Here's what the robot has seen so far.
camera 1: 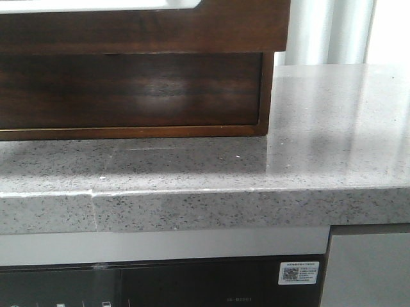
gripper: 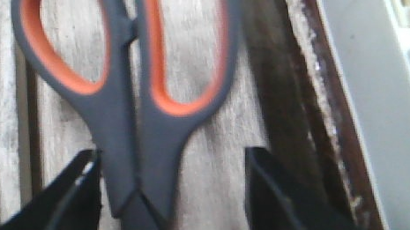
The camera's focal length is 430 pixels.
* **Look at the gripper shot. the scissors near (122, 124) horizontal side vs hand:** left
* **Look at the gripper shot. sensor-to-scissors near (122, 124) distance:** 0.128 m
